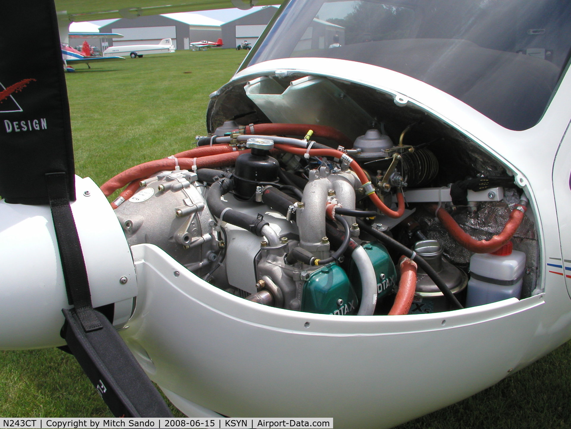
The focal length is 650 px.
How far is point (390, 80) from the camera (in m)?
1.16
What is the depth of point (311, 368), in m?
1.04
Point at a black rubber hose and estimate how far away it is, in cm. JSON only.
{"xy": [414, 258], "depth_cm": 118.3}
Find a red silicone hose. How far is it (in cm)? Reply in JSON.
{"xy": [167, 165], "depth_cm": 128.3}
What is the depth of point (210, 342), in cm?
105.0
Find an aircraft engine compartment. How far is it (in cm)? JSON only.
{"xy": [335, 205], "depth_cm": 116.2}
